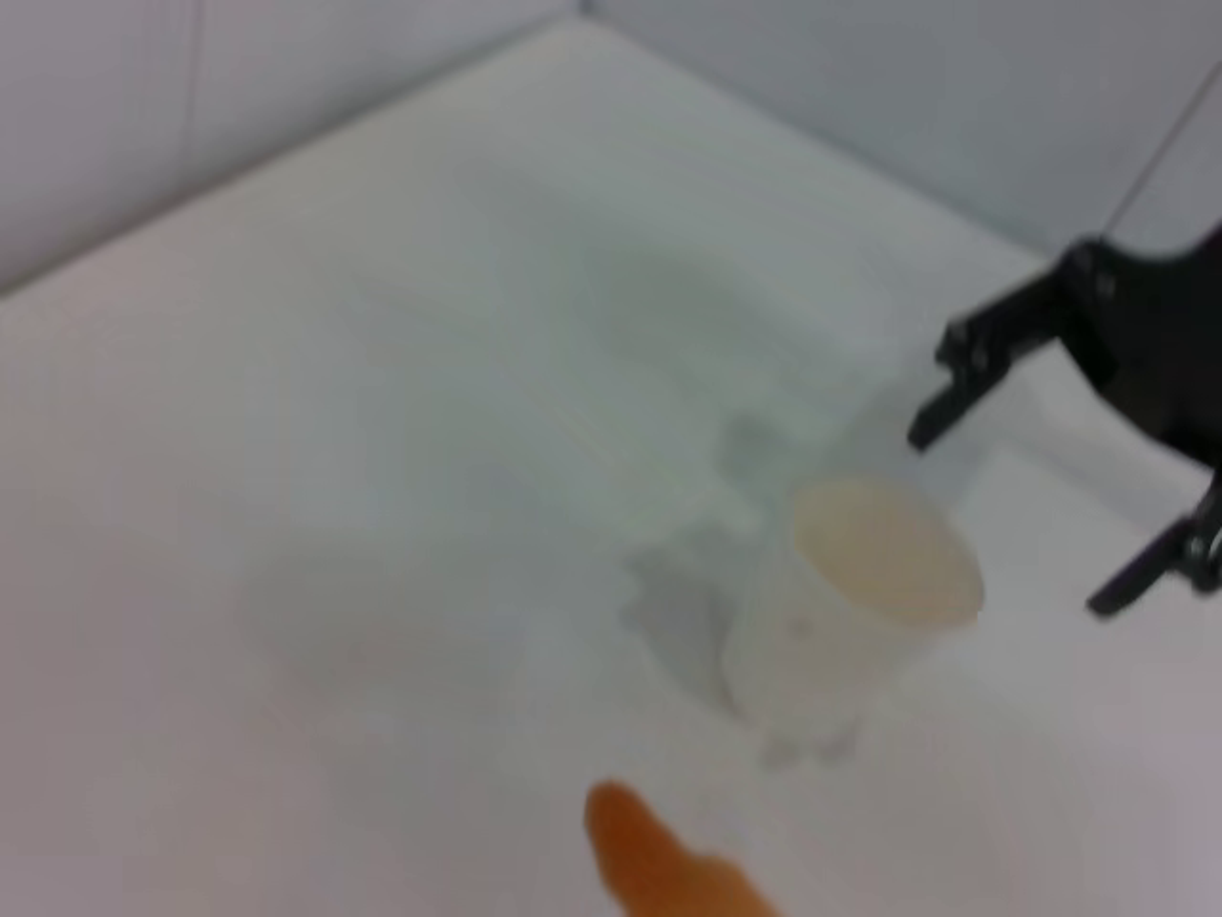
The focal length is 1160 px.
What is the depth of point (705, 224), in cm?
69.4
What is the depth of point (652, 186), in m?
0.705
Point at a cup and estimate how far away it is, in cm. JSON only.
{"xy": [867, 577], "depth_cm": 40.8}
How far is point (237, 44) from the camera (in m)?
0.510
